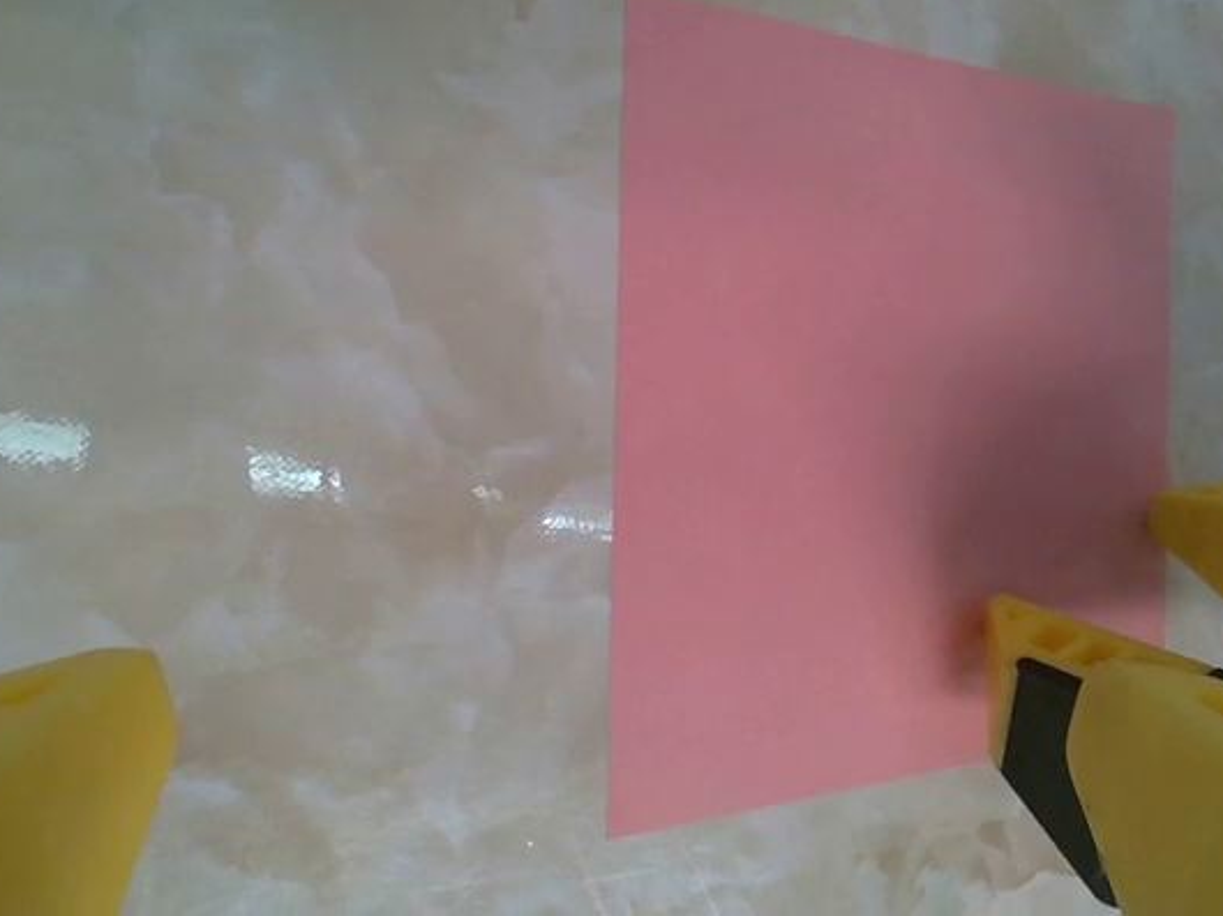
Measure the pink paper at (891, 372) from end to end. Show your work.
Real size ≈ 18.9 cm
Opposite edges: (883, 780), (899, 51)
Apparent size = √((899 - 883)² + (780 - 51)²) = 729 px
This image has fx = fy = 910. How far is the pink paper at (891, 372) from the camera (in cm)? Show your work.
Depth = focal length × real size / apparent size = 910 × 18.9 / 729 = 23.6 cm
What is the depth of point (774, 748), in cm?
21.9
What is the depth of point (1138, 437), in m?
0.27
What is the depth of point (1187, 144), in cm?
28.5
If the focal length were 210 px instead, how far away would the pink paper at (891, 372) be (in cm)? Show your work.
Depth = focal length × real size / apparent size = 210 × 18.9 / 729 = 5.4 cm
